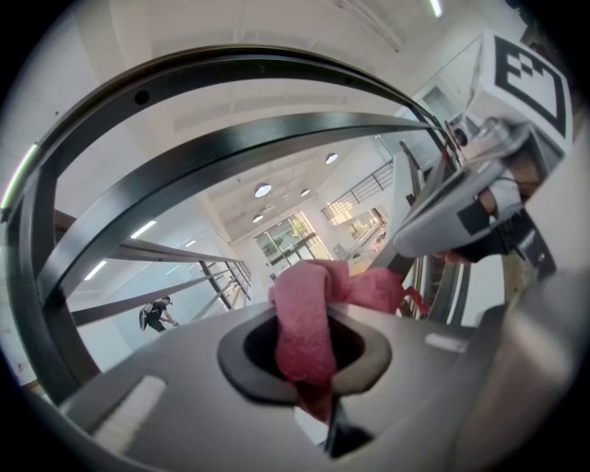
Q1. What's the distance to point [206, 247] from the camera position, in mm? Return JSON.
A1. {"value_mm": 3861}

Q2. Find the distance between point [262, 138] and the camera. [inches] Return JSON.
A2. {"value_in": 4.0}

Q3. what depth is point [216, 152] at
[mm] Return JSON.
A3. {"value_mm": 86}

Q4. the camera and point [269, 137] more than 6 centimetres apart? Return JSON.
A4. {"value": true}

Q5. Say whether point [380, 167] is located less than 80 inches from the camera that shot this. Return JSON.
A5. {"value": false}

